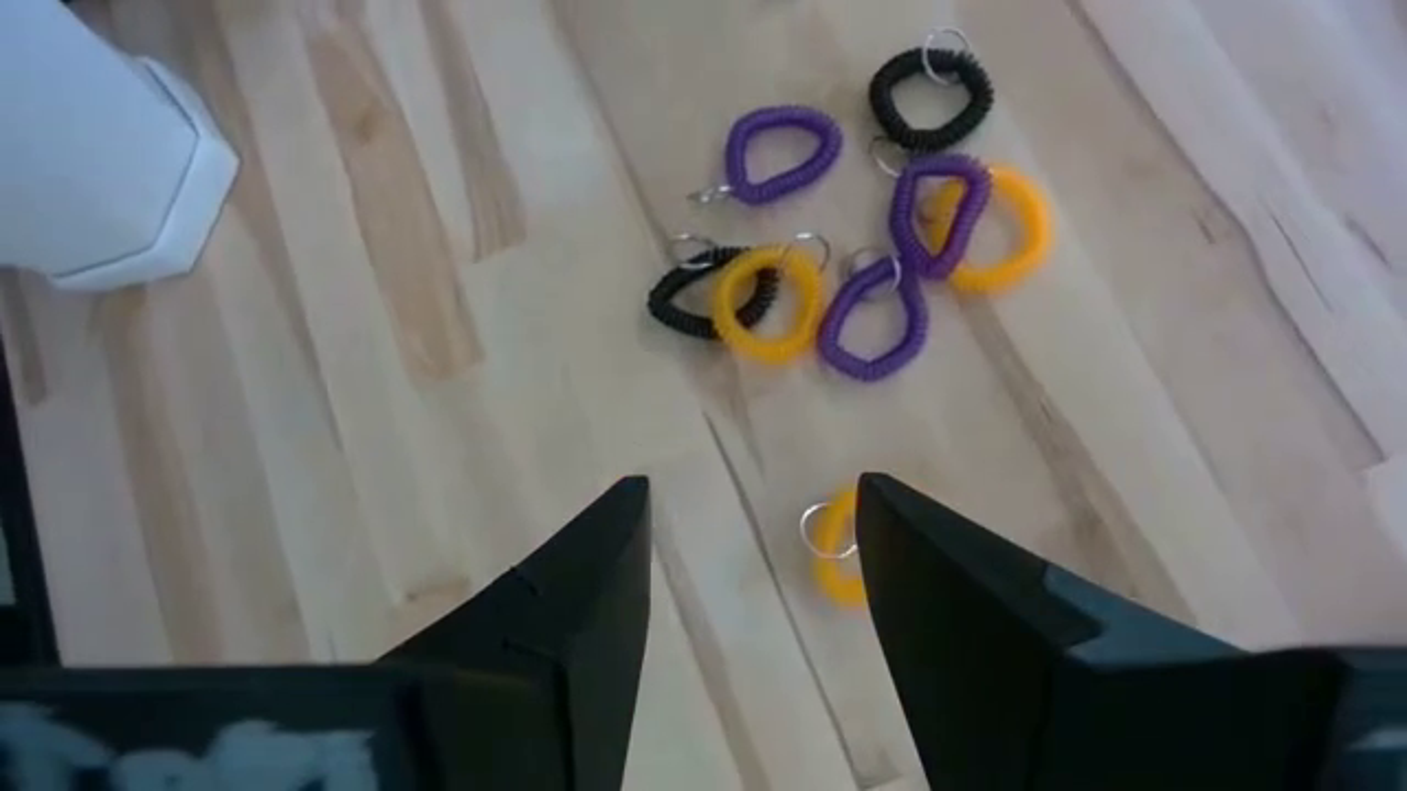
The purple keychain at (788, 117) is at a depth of 0.33 m.
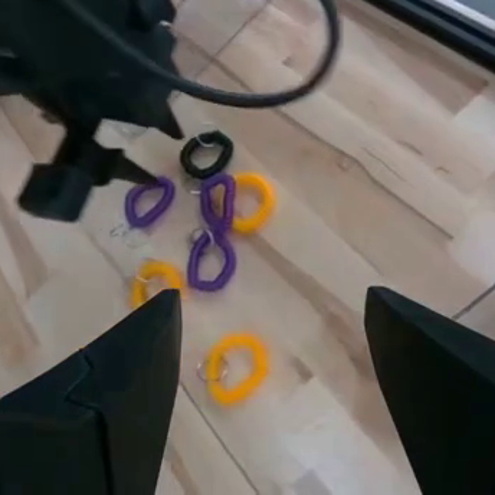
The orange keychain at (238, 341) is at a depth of 0.37 m.
